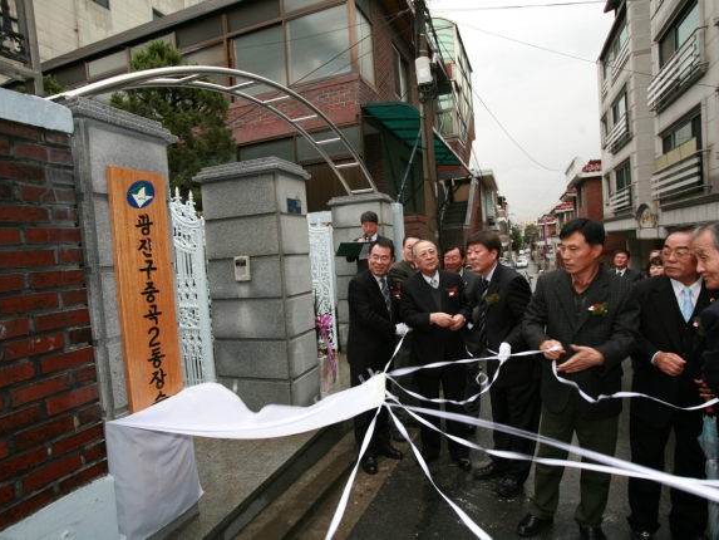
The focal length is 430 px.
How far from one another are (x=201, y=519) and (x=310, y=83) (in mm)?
10319

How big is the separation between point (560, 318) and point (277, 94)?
33.7 feet

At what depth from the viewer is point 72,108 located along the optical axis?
7.27 feet

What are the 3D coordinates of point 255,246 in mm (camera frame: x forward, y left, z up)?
(4538, 1097, 245)

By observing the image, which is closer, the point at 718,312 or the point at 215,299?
the point at 718,312

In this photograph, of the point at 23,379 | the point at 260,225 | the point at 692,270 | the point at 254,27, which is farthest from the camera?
the point at 254,27

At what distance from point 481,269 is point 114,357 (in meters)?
2.95

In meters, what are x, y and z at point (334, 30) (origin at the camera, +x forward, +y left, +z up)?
(10.56, 0.62, 5.86)

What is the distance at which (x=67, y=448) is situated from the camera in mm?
2064

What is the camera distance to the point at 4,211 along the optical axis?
1.83m

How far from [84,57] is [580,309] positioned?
15.7 metres

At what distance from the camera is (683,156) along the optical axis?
12.4 m

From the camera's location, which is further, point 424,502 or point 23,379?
point 424,502

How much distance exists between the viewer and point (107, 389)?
7.57 feet

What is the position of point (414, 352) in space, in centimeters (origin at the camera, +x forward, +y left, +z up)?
(412, -53, -79)

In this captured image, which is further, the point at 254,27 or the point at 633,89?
the point at 633,89

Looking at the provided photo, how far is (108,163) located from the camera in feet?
7.79

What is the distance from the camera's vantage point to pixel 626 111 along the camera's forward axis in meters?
18.1

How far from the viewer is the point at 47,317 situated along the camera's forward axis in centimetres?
199

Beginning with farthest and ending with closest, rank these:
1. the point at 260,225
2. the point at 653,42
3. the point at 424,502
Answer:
1. the point at 653,42
2. the point at 260,225
3. the point at 424,502

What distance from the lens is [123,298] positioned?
241cm

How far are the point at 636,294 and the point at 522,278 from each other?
835 mm

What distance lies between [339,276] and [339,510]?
18.2ft
